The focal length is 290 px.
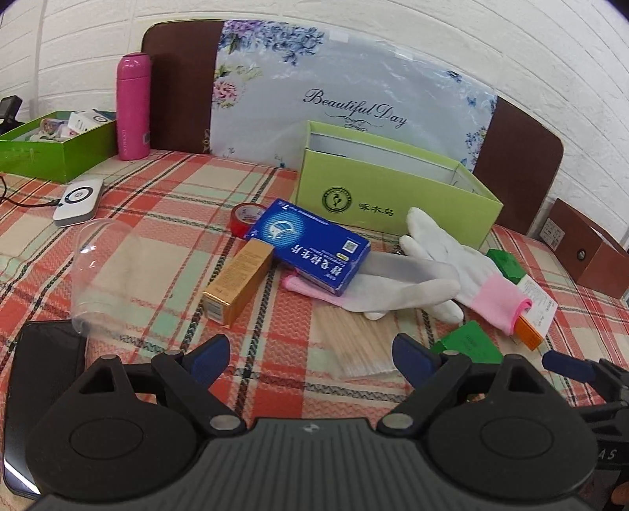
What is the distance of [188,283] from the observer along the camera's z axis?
24.2cm

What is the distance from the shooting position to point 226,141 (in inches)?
18.52

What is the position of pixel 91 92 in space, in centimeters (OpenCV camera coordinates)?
(-47.1, -37.4, 41.1)

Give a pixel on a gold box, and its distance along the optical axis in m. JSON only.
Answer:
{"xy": [238, 280], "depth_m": 0.220}

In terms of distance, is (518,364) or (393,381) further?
(393,381)

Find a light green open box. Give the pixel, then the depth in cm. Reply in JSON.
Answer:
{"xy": [393, 192], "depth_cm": 33.0}

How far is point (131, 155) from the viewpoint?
42.3 cm

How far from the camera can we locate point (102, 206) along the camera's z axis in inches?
11.61

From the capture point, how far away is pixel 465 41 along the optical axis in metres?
0.34

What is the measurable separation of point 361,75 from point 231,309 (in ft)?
1.32

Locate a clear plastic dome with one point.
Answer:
(106, 271)

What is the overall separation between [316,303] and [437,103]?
395mm

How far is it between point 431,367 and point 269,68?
0.47m

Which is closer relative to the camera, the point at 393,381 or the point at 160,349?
the point at 160,349

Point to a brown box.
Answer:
[586,247]

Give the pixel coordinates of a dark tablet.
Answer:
[35, 377]

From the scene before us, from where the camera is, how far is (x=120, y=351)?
174 millimetres

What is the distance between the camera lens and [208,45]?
361 millimetres

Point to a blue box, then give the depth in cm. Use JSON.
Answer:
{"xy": [311, 243], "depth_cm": 26.4}

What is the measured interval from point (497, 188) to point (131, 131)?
69.0 centimetres

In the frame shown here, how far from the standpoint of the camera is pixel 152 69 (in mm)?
384

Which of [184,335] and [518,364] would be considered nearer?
[518,364]

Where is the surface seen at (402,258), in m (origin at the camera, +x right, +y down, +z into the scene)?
(0.089, -0.008, 0.272)
